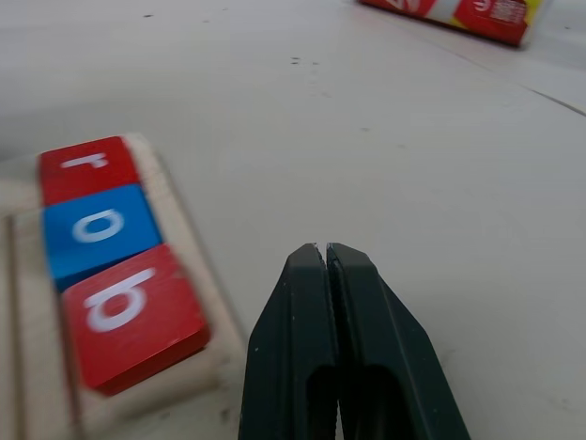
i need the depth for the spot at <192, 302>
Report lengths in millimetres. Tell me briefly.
Measured from the camera, the spot at <192, 302> is 98 millimetres away.
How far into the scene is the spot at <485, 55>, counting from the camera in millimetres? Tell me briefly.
The spot at <485, 55> sits 239 millimetres from the camera.
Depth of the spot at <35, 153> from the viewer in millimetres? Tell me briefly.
The camera is separated from the spot at <35, 153> by 150 millimetres.
